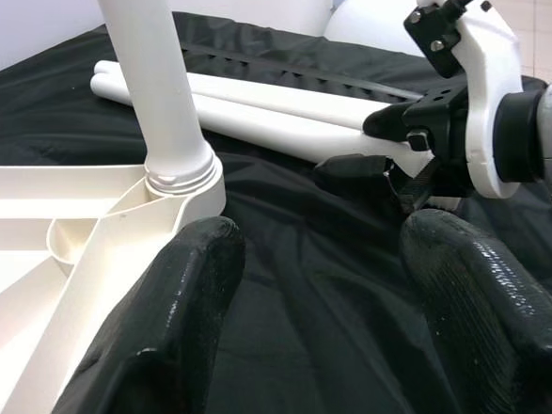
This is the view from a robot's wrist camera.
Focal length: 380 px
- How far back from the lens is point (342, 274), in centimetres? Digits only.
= 23.3
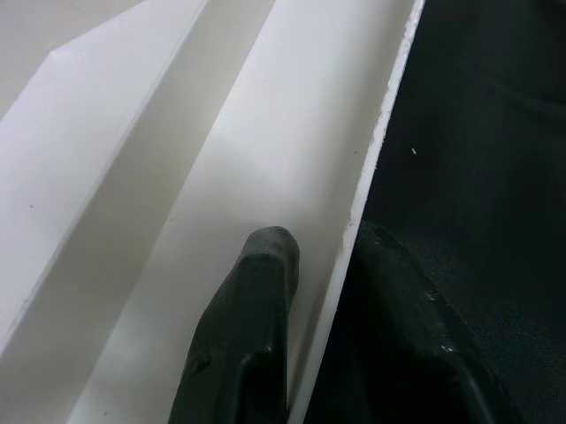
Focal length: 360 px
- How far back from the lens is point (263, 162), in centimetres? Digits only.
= 13.7
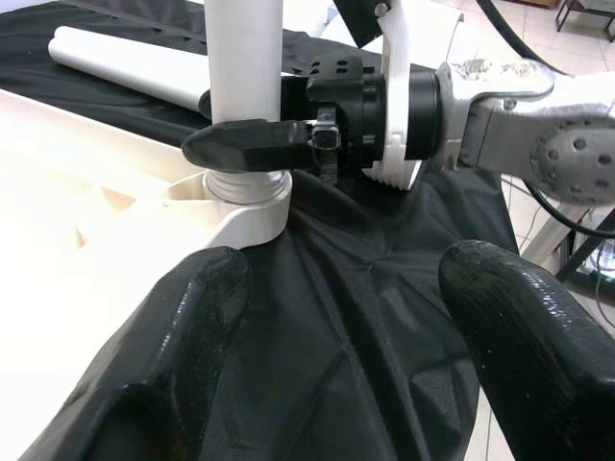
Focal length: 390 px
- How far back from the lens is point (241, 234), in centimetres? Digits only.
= 21.8
